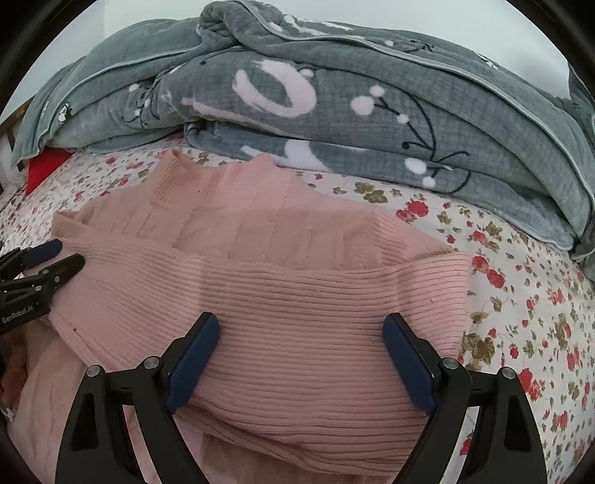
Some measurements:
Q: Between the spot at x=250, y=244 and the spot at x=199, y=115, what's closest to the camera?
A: spot at x=250, y=244
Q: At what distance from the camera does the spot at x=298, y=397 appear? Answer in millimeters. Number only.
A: 89
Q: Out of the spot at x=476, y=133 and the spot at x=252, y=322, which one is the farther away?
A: spot at x=476, y=133
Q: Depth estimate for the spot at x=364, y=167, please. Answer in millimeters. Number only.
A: 212
